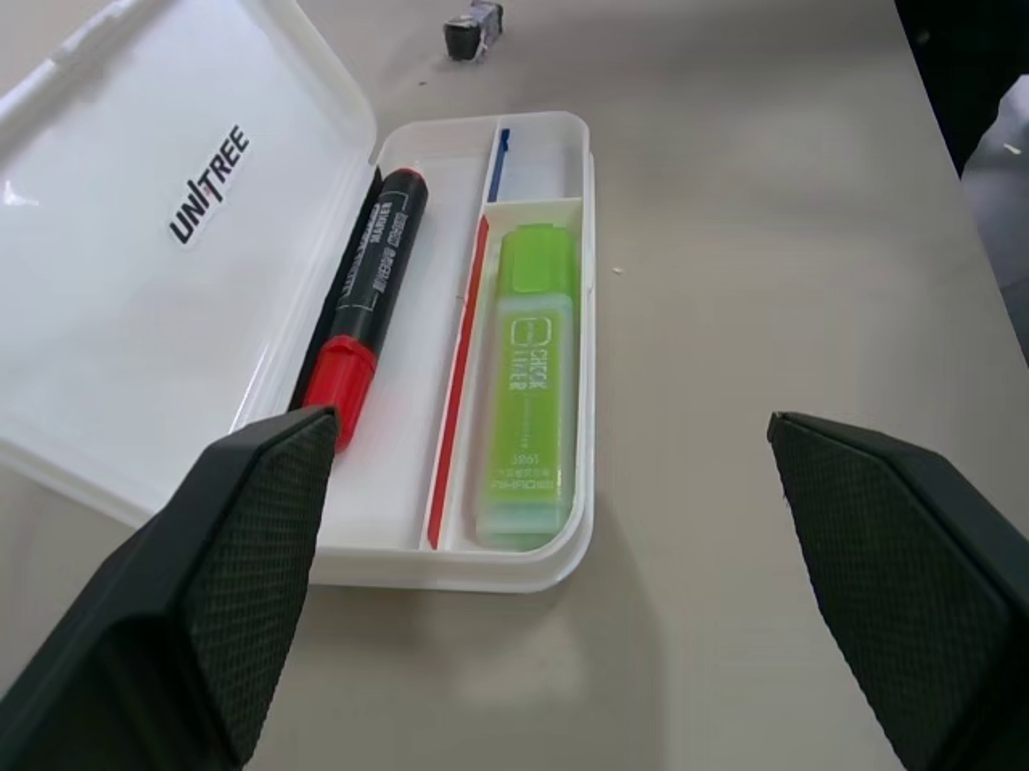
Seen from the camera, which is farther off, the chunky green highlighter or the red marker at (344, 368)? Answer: the red marker
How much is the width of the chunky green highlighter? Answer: about 2.4 cm
